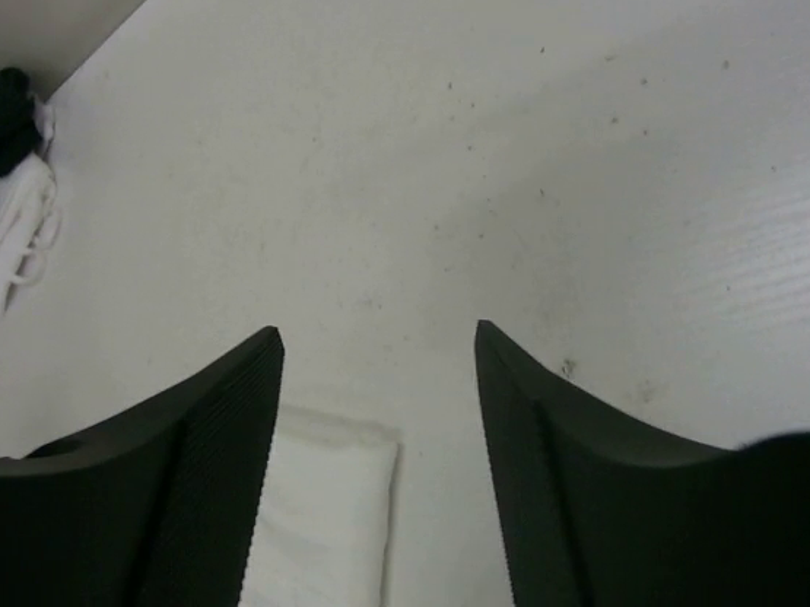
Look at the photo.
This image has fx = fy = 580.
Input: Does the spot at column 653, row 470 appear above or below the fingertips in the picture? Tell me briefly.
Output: The spot at column 653, row 470 appears below the fingertips in the picture.
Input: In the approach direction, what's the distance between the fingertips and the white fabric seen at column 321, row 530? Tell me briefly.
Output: 0.6cm forward.
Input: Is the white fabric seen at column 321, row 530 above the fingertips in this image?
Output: No.
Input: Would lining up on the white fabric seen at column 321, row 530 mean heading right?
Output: No
